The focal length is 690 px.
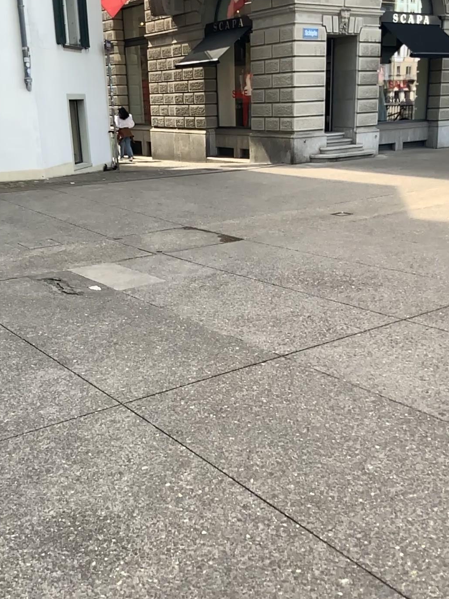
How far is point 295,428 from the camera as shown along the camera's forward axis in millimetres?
3253

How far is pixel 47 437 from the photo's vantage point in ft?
10.5

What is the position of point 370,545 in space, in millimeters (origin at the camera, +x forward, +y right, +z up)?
(2371, 500, -845)

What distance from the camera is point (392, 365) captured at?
3.94 meters

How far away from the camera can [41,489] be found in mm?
2772

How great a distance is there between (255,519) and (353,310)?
261 centimetres

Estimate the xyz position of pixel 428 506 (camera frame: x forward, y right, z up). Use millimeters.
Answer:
(2578, 762, -772)

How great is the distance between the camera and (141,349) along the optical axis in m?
4.31

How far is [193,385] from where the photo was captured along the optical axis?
3769 millimetres

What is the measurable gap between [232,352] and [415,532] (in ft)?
6.42

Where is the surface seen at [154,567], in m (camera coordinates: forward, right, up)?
(2.28, -0.23, -0.89)

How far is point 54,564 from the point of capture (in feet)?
7.58

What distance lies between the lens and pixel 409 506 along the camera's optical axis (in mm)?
2586

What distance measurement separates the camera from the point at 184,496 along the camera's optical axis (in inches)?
106
